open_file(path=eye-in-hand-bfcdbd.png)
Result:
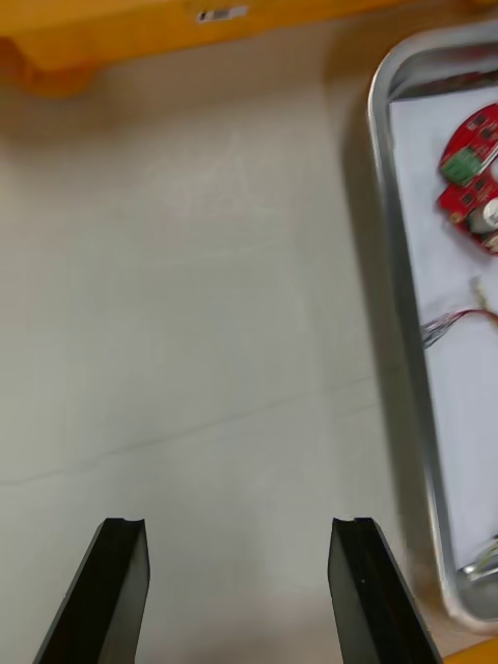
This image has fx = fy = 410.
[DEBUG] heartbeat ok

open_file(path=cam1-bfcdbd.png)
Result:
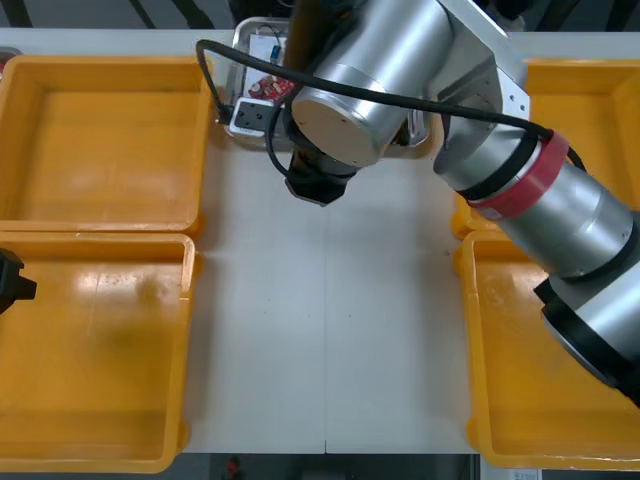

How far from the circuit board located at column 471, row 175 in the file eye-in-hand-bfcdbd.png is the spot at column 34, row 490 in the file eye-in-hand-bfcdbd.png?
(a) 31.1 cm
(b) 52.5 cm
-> (a) 31.1 cm
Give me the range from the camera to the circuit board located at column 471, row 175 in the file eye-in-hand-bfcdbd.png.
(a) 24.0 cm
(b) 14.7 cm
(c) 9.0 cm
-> (a) 24.0 cm
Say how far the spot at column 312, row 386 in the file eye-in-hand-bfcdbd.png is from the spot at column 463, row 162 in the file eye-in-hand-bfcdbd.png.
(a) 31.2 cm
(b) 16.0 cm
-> (b) 16.0 cm
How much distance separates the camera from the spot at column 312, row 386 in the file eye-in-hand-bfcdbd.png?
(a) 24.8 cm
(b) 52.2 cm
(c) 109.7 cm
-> (a) 24.8 cm
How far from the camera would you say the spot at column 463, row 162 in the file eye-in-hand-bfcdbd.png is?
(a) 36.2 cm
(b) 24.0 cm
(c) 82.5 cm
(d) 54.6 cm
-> (b) 24.0 cm
